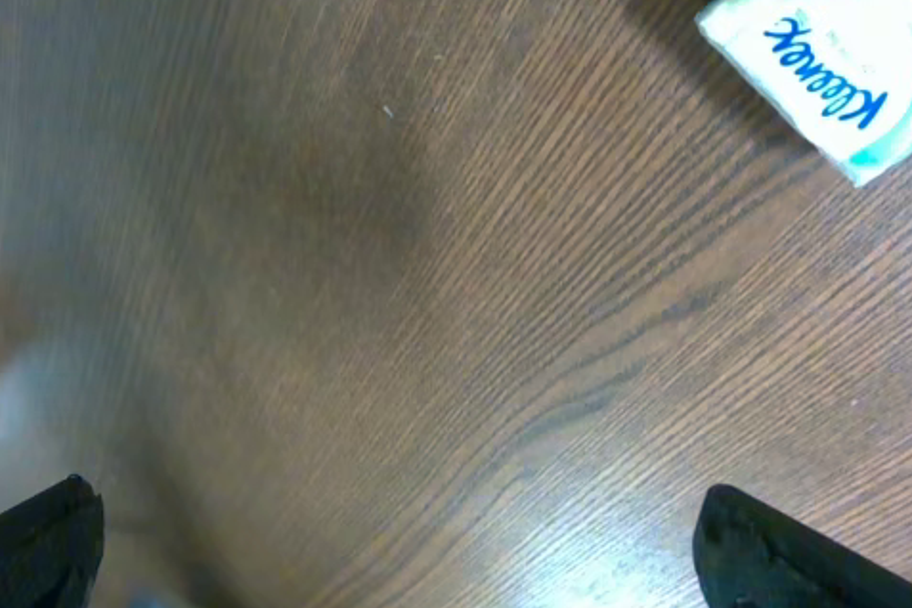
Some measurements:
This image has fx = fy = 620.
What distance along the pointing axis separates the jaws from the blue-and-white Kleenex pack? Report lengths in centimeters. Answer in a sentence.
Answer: Along the gripper's pointing direction, the blue-and-white Kleenex pack lies ahead of the fingertips by 6.0 cm.
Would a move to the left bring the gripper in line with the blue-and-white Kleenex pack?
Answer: No
